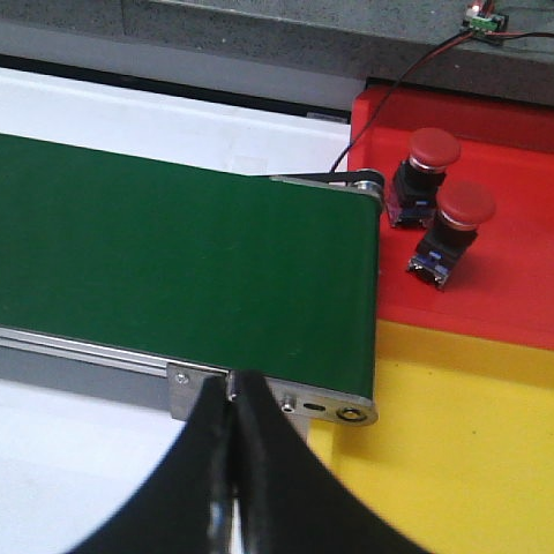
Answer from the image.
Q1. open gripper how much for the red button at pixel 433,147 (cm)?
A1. 3.5 centimetres

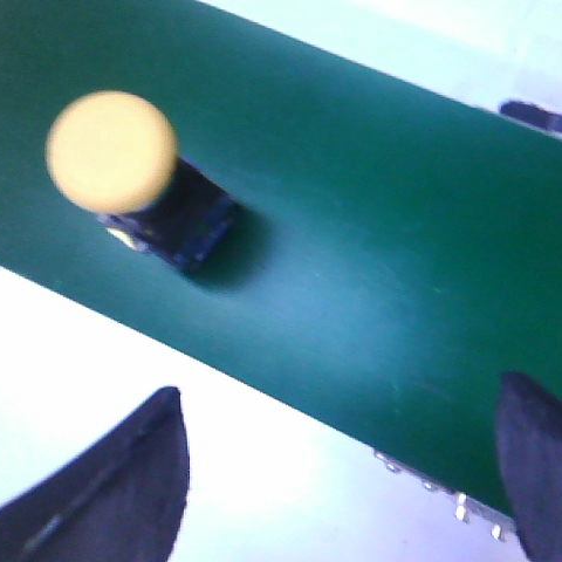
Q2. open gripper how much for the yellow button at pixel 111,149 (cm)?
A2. 3.8 centimetres

